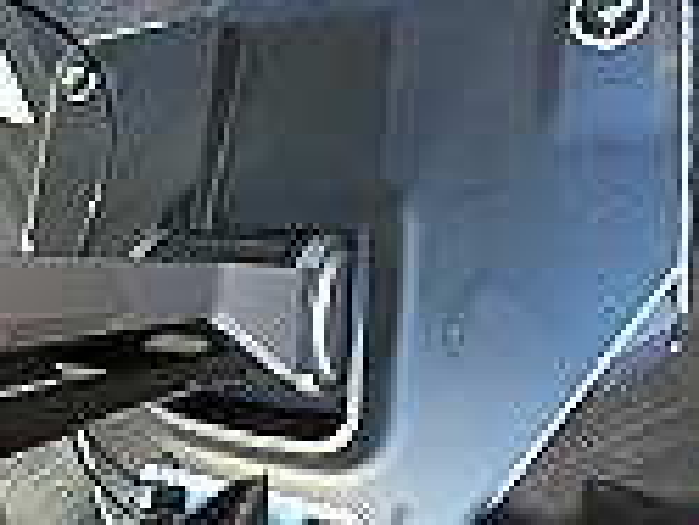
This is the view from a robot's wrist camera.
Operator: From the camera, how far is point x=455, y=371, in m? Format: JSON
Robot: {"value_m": 0.399}
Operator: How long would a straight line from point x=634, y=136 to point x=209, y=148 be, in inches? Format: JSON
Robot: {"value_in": 15.7}
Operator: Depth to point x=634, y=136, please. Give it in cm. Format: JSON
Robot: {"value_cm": 38.8}
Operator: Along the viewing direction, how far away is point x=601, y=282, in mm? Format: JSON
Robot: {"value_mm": 379}
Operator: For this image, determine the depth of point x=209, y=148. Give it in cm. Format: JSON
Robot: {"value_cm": 52.4}
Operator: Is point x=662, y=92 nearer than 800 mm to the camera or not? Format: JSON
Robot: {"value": true}
